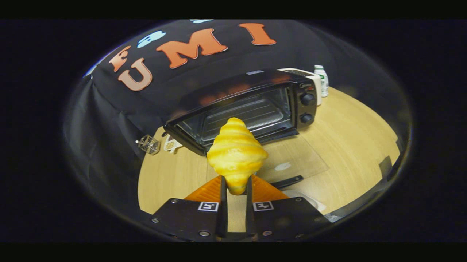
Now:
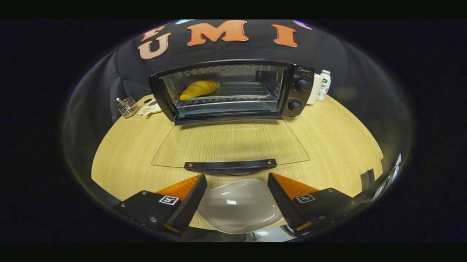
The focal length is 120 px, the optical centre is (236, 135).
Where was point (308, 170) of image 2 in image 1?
[330, 174]
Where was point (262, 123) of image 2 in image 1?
[282, 140]
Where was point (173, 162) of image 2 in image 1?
hidden
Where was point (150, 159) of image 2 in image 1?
hidden
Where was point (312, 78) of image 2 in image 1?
[315, 89]
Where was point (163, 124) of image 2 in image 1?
[194, 157]
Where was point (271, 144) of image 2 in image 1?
[295, 159]
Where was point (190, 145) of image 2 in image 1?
hidden
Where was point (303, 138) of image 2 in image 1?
[321, 145]
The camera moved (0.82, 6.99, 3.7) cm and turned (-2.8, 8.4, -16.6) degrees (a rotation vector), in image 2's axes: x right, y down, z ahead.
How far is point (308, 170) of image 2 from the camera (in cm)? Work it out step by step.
In image 1: (330, 174)
Lens distortion: too large to triangulate
Depth ≈ 20.4 cm
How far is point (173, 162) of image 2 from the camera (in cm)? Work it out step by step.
In image 1: hidden, so can't triangulate
Depth ≈ 24.6 cm
